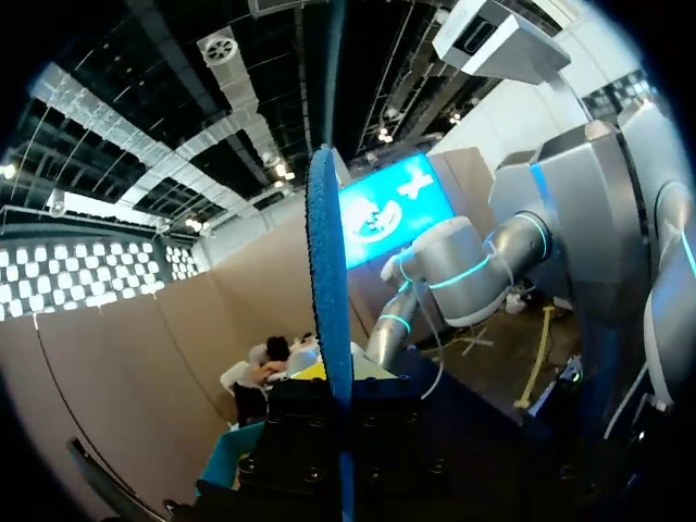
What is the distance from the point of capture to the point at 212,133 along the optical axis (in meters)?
3.227

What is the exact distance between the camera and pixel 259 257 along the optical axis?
2.424 metres

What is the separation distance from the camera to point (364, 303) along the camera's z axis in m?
2.330

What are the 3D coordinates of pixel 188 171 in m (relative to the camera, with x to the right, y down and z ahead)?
(-3.323, -2.011, 3.711)

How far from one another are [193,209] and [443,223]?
732.1cm

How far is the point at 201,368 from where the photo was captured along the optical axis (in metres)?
1.999

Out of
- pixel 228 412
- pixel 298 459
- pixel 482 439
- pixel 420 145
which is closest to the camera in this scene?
pixel 298 459

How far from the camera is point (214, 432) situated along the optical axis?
65.43 inches

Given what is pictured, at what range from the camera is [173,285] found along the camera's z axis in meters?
2.077

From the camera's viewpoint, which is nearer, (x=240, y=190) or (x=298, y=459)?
(x=298, y=459)

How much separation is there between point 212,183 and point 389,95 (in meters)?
4.845

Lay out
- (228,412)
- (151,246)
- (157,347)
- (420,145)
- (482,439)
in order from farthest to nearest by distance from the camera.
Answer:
1. (420,145)
2. (151,246)
3. (228,412)
4. (157,347)
5. (482,439)

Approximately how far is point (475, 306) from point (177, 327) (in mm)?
2680

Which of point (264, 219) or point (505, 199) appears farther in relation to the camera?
point (264, 219)

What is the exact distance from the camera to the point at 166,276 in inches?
213.64

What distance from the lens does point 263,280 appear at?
8.026ft

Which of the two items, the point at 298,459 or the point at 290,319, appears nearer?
the point at 298,459

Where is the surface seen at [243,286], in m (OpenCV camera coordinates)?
(-1.200, 0.232, 2.482)

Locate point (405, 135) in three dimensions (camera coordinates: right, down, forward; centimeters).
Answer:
(189.2, -422.1, 637.3)

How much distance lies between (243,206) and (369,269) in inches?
224.13

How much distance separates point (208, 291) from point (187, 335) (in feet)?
2.030

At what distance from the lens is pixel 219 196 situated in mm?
5237

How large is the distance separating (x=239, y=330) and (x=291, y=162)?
558.3 cm
